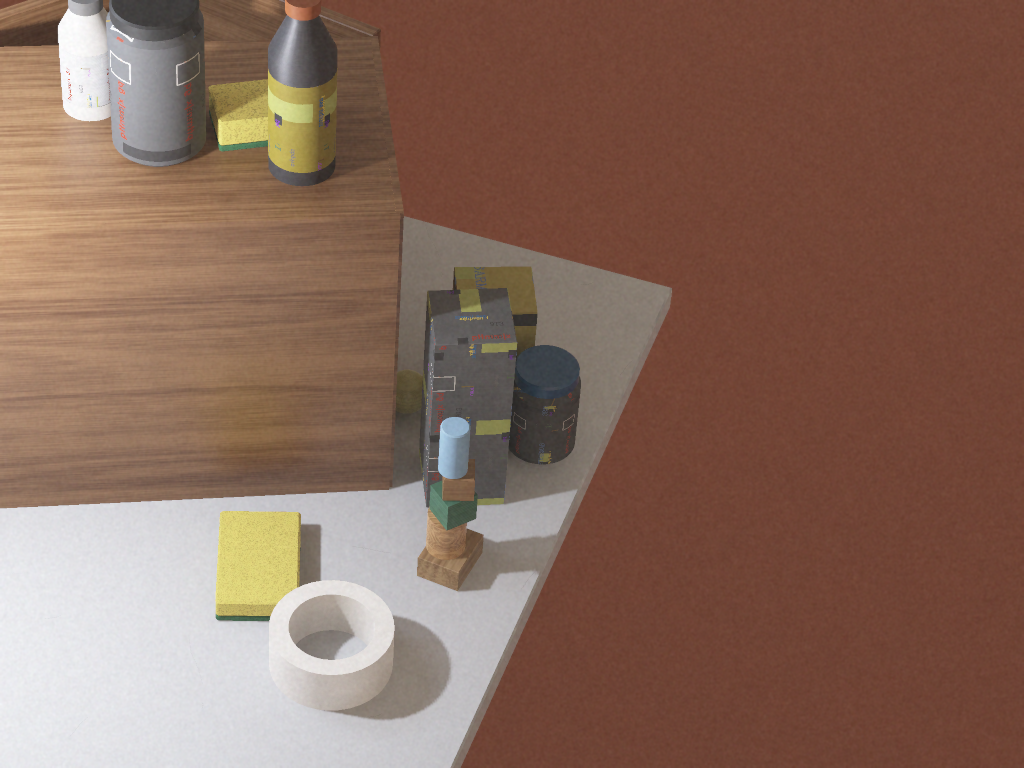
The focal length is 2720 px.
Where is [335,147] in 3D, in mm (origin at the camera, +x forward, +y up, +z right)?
(2371, 206, -154)

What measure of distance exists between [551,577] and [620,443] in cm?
27.1

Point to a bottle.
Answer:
[302,97]

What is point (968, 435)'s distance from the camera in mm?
3782

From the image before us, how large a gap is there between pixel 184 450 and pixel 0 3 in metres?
2.04

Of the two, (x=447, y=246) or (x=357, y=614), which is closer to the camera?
(x=357, y=614)

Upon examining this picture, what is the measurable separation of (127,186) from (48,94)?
0.15m

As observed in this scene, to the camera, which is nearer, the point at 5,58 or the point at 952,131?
the point at 5,58

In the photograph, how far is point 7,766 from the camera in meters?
2.32

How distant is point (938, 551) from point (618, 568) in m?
0.43

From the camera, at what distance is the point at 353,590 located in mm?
2421

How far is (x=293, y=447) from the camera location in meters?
2.52

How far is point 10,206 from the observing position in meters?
2.32

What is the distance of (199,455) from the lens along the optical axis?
2.52 m

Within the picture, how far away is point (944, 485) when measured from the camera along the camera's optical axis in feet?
12.17

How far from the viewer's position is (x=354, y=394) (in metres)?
2.49

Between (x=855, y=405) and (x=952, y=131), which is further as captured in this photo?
(x=952, y=131)

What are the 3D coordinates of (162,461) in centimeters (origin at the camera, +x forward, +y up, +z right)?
(251.6, -7.2, -32.3)
